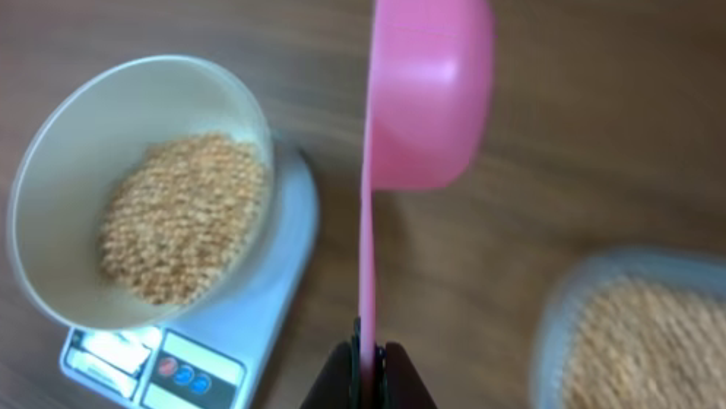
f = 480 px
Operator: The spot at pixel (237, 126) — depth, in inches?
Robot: 12.9 in
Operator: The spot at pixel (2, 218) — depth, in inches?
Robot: 16.5 in
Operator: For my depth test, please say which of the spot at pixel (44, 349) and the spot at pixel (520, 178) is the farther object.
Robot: The spot at pixel (44, 349)
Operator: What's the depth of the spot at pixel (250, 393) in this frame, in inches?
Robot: 12.2 in
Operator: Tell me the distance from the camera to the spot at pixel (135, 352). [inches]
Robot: 13.2 in
